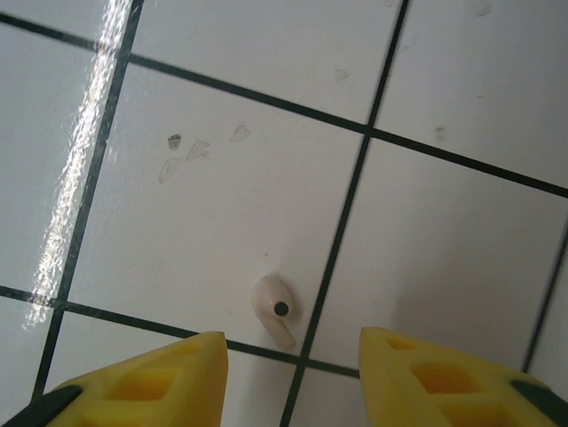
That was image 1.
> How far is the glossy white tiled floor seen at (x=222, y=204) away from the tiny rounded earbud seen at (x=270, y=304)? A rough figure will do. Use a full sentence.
The Euclidean distance from the glossy white tiled floor seen at (x=222, y=204) to the tiny rounded earbud seen at (x=270, y=304) measures 4 centimetres.
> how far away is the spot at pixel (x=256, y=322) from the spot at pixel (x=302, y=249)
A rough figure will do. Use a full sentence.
The estimated distance from the spot at pixel (x=256, y=322) to the spot at pixel (x=302, y=249) is 4 centimetres.
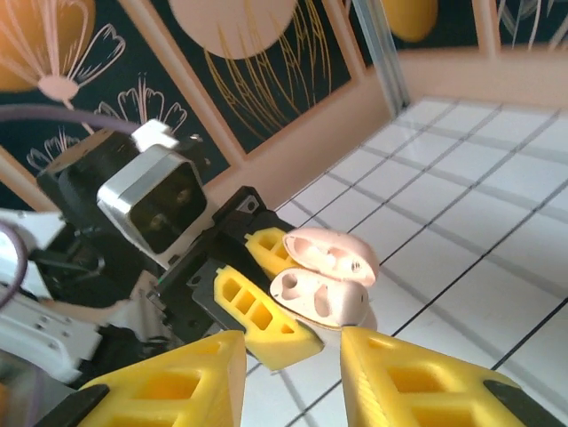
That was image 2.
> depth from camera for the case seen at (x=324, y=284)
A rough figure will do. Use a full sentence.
The camera sees the case seen at (x=324, y=284) at a depth of 16 centimetres.
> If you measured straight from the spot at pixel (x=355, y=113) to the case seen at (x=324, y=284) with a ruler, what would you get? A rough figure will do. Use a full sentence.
A straight line from the spot at pixel (x=355, y=113) to the case seen at (x=324, y=284) would be 77 centimetres long.
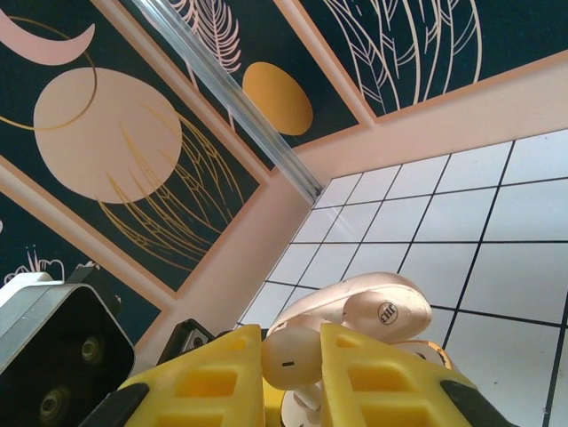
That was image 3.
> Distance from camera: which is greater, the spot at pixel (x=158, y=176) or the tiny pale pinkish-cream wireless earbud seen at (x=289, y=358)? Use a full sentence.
Between the spot at pixel (x=158, y=176) and the tiny pale pinkish-cream wireless earbud seen at (x=289, y=358), the greater distance from the camera belongs to the spot at pixel (x=158, y=176).
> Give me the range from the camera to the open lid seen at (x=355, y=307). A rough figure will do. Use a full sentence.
Relative to the camera, the open lid seen at (x=355, y=307) sits at a depth of 10 centimetres.
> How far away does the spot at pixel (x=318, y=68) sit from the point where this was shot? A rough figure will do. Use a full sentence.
The z-distance from the camera to the spot at pixel (x=318, y=68) is 63 centimetres.
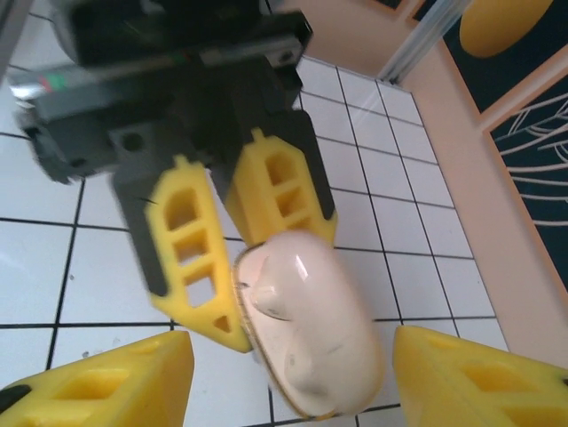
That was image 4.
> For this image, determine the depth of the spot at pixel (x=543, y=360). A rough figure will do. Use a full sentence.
The spot at pixel (x=543, y=360) sits 49 centimetres from the camera.
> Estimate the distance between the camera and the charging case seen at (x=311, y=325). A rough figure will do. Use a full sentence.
As far as I can tell, the charging case seen at (x=311, y=325) is 9 centimetres from the camera.
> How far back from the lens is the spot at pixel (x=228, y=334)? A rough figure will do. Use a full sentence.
Along the camera's viewing axis, the spot at pixel (x=228, y=334) is 11 centimetres out.
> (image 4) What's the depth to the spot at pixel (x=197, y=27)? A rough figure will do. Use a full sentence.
The spot at pixel (x=197, y=27) is at a depth of 11 centimetres.
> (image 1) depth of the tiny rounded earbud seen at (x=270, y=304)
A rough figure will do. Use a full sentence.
The distance between the lens and the tiny rounded earbud seen at (x=270, y=304) is 14 centimetres.
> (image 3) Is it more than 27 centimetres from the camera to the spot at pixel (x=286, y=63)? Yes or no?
Yes
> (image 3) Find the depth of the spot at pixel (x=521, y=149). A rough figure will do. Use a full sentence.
Seen from the camera, the spot at pixel (x=521, y=149) lies at a depth of 50 centimetres.
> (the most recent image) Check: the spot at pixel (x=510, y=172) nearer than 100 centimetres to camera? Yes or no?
Yes
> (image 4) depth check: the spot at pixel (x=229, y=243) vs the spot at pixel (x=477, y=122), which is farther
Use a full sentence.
Seen from the camera, of the spot at pixel (x=229, y=243) and the spot at pixel (x=477, y=122) the further one is the spot at pixel (x=477, y=122).
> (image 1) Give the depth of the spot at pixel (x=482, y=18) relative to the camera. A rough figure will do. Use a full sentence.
Along the camera's viewing axis, the spot at pixel (x=482, y=18) is 14 centimetres out.
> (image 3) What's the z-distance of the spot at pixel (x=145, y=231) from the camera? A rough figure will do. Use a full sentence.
The distance from the camera to the spot at pixel (x=145, y=231) is 67 centimetres.
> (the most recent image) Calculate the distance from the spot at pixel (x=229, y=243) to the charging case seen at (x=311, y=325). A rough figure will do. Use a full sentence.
The spot at pixel (x=229, y=243) and the charging case seen at (x=311, y=325) sit about 34 centimetres from each other.
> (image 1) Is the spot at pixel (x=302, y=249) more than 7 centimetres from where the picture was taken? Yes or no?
Yes
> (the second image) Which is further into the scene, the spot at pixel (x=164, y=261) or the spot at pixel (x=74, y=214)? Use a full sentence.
Comparing how far the spot at pixel (x=164, y=261) and the spot at pixel (x=74, y=214) are from the camera, the farther is the spot at pixel (x=74, y=214).
